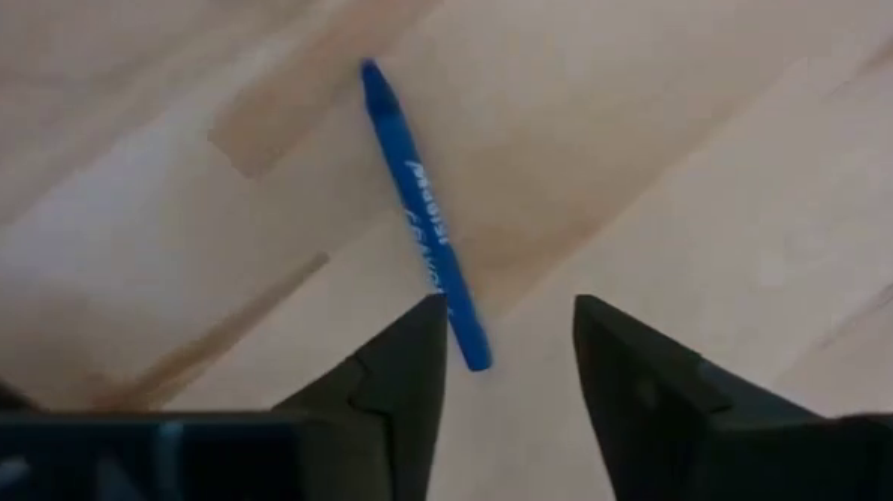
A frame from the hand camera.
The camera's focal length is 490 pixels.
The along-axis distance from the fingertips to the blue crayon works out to 3 centimetres.
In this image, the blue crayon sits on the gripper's left.
